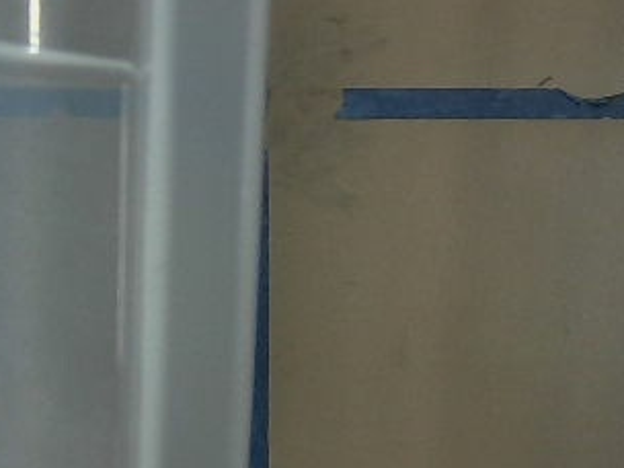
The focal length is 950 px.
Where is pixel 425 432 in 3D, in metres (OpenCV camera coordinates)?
(0.040, 0.070, 0.335)

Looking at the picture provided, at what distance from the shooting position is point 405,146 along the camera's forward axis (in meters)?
0.31

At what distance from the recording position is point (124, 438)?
33.3 cm

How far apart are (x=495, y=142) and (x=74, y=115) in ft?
0.45

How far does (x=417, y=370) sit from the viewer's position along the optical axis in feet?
1.08

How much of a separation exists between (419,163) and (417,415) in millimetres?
90

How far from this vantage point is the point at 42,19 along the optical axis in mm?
300

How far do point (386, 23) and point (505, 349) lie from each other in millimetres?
119

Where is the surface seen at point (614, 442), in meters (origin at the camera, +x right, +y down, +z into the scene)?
(0.109, 0.075, 0.338)

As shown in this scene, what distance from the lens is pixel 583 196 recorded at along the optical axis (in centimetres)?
31.8

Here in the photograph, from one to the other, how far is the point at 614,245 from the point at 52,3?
0.20m

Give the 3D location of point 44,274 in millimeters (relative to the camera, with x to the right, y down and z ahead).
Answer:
(-89, 13, 319)

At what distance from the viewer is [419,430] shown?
1.100 ft

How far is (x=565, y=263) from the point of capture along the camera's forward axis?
32.3cm

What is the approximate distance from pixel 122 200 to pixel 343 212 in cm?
7.3

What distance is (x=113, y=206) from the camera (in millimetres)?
314

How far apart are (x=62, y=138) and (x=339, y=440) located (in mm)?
140

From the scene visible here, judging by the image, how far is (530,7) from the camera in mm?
303
